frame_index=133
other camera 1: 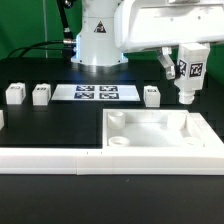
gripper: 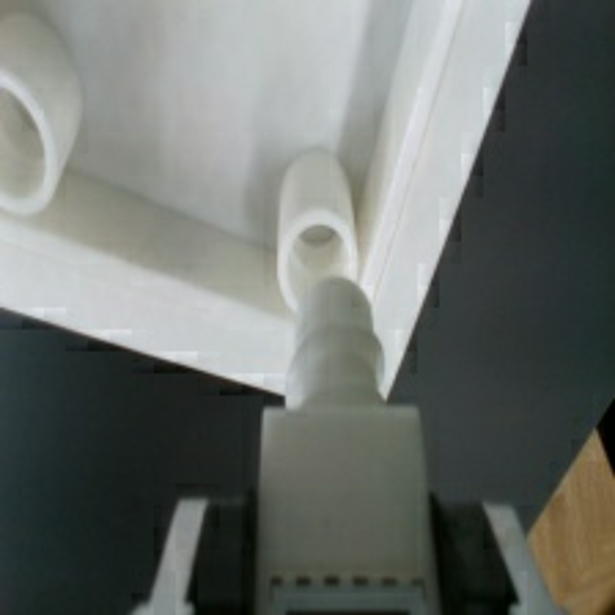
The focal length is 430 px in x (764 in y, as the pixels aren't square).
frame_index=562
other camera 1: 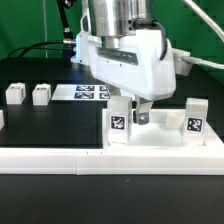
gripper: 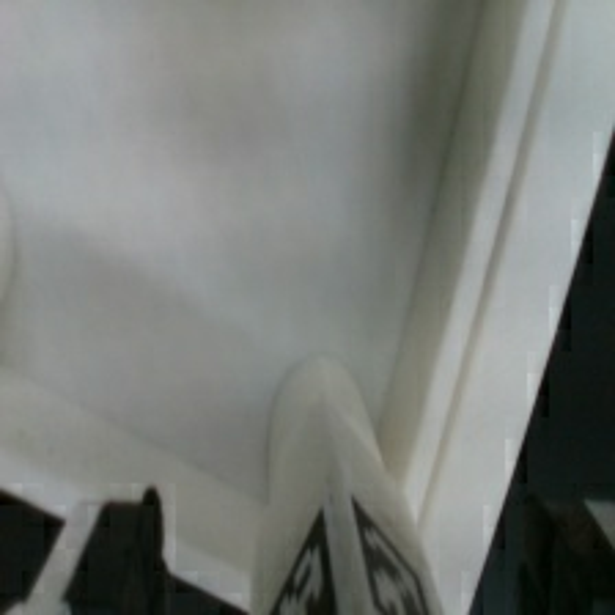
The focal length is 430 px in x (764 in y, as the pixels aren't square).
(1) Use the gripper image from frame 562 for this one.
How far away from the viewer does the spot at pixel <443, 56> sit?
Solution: 5.2 inches
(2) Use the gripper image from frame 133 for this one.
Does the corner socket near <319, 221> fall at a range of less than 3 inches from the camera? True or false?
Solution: false
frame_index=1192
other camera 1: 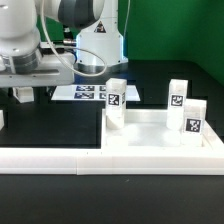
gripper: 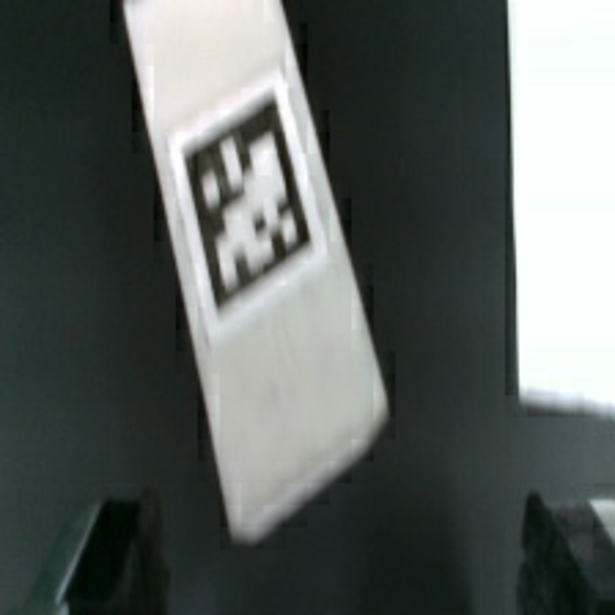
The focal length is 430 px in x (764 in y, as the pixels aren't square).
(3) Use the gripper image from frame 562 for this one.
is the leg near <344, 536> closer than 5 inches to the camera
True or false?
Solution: true
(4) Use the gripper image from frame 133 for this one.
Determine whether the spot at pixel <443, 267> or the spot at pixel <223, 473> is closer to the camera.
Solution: the spot at pixel <443, 267>
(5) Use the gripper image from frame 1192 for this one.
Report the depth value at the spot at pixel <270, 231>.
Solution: 3.3 inches
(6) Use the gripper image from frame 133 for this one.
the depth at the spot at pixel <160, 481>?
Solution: 10.5 inches
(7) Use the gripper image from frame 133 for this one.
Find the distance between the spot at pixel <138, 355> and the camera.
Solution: 8.9 inches
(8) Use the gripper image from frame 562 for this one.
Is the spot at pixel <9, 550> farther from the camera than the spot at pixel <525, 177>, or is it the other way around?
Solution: the spot at pixel <9, 550>
